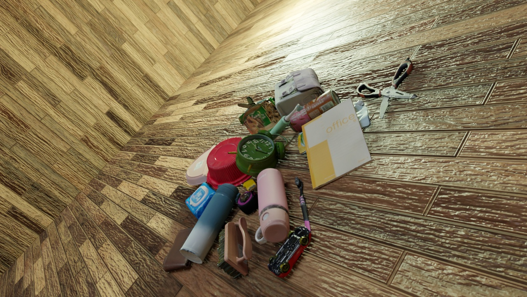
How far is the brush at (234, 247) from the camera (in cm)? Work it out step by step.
Edge pixels: (240, 217), (238, 277)
Real size parallel to the image plane ~ 13.2 cm
Size in pixels = sqrt((240 - 238)**2 + (277 - 217)**2) = 60 px
Focal length ~ 380 px
Distance = focal length * real size / size in pixels = 380 * 13.2 / 60 = 83.6 cm
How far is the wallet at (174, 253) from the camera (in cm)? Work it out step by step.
Edge pixels: (180, 230), (177, 269)
Real size parallel to the image plane ~ 10.5 cm
Size in pixels = sqrt((180 - 177)**2 + (269 - 230)**2) = 39 px
Distance = focal length * real size / size in pixels = 380 * 10.5 / 39 = 102.3 cm
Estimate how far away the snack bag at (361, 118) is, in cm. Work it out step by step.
Edge pixels: (298, 149), (368, 111)
Real size parallel to the image plane ~ 19.7 cm
Size in pixels = sqrt((368 - 298)**2 + (149 - 111)**2) = 80 px
Distance = focal length * real size / size in pixels = 380 * 19.7 / 80 = 93.6 cm
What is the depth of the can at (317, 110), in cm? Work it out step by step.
Edge pixels: (290, 127), (335, 93)
Real size parallel to the image plane ~ 15.5 cm
Size in pixels = sqrt((335 - 290)**2 + (127 - 93)**2) = 56 px
Distance = focal length * real size / size in pixels = 380 * 15.5 / 56 = 105.2 cm
